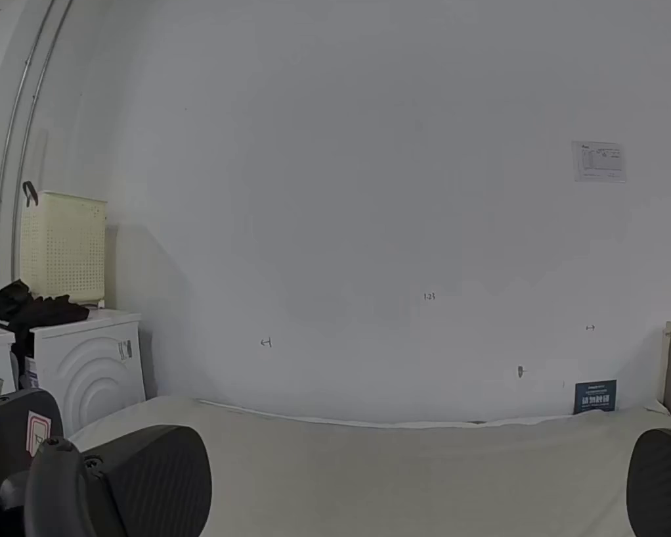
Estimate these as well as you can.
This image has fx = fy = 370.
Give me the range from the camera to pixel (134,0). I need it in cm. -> The depth is 184.3 cm.
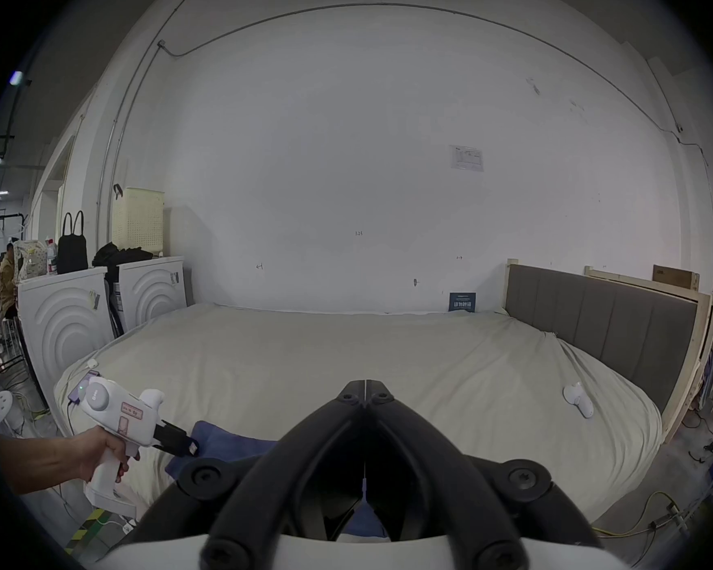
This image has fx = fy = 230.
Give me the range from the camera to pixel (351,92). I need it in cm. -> The depth is 119.8 cm.
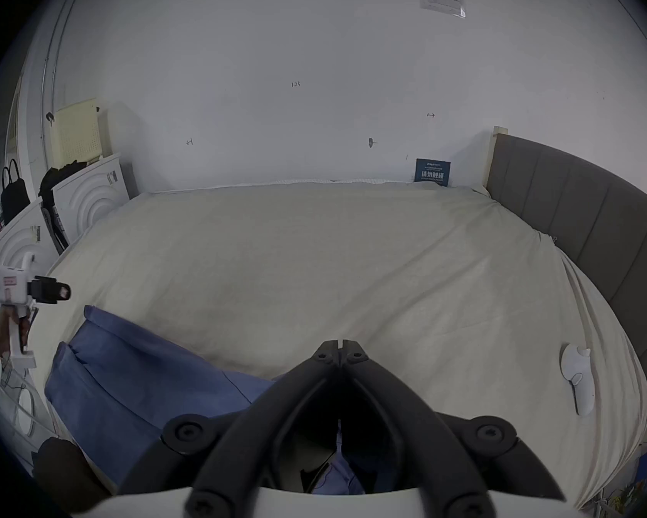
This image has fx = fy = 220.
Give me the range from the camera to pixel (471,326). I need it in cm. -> The depth is 29.0 cm.
